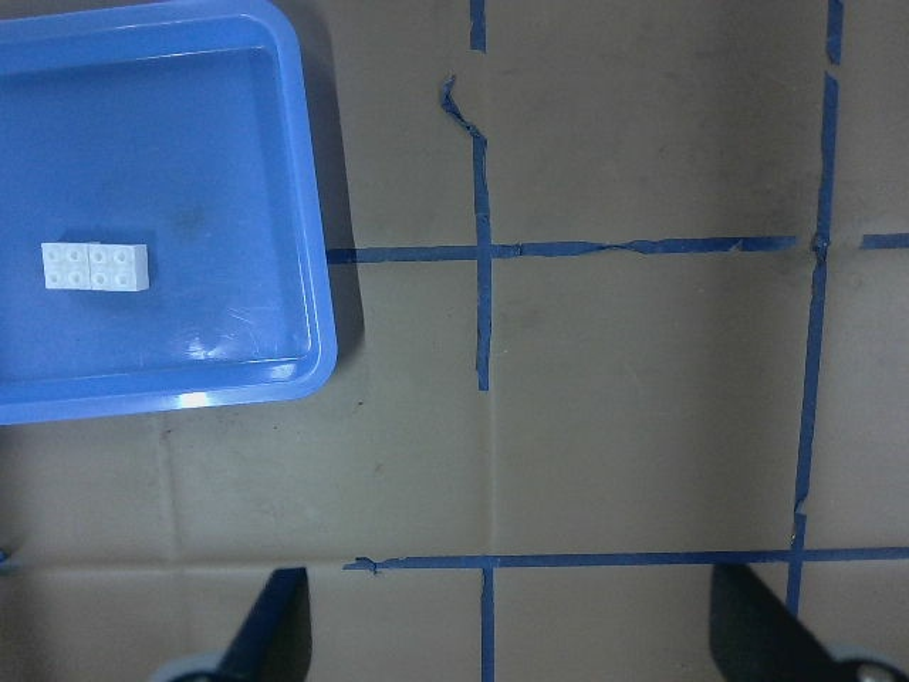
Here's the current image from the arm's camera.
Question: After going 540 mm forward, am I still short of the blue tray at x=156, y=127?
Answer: no

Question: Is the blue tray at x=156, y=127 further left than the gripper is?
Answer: yes

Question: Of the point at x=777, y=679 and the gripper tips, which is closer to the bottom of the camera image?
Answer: the point at x=777, y=679

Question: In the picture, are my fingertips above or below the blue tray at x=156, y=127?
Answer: below

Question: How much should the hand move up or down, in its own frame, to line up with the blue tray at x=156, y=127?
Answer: up by 179 mm

